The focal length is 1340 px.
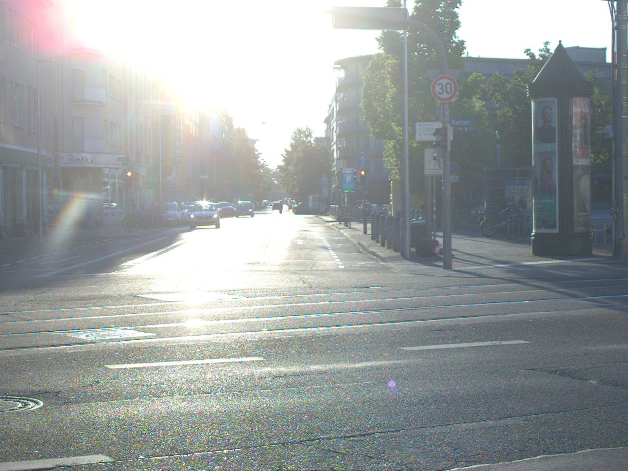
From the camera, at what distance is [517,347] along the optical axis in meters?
13.3

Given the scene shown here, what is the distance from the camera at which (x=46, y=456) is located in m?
8.01

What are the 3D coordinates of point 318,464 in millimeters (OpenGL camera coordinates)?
(23, -1311, -7744)

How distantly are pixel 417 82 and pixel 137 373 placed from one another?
28.7m

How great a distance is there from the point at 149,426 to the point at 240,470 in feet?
4.76

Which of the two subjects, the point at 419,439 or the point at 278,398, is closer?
the point at 419,439

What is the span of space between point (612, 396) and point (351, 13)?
19.8 metres

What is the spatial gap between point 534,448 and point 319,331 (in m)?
6.60

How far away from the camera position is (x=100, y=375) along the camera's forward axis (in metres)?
11.4

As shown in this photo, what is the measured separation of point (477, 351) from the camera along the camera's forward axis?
1311 cm

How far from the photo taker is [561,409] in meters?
9.70

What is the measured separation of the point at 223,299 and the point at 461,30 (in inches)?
788

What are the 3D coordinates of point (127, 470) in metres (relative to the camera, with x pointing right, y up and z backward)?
(-1.05, -1.32, -7.60)

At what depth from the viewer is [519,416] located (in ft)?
30.9

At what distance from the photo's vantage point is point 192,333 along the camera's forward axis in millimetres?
14936

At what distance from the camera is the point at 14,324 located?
16.1 m

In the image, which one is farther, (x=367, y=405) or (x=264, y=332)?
(x=264, y=332)

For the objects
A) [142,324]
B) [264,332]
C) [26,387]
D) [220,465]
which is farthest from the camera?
[142,324]

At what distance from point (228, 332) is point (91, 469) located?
7.43 metres

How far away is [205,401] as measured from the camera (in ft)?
32.6

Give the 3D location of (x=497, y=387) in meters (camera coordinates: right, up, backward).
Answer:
(1.45, -1.20, -10.62)

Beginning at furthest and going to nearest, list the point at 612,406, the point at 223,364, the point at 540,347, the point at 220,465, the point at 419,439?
1. the point at 540,347
2. the point at 223,364
3. the point at 612,406
4. the point at 419,439
5. the point at 220,465

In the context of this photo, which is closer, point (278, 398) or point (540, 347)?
point (278, 398)
